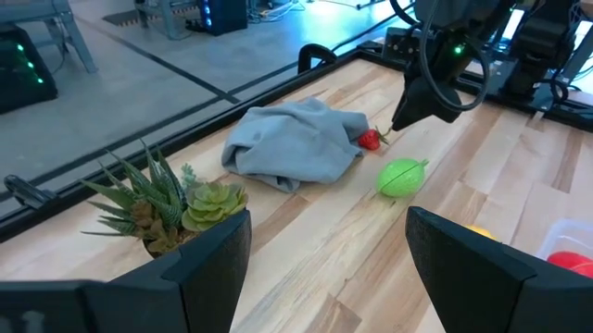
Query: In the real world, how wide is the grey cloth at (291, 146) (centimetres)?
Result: Roughly 18.6 centimetres.
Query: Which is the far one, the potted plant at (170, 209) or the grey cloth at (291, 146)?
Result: The grey cloth is deeper.
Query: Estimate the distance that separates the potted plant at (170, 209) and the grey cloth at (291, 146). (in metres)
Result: Just about 0.191 metres.
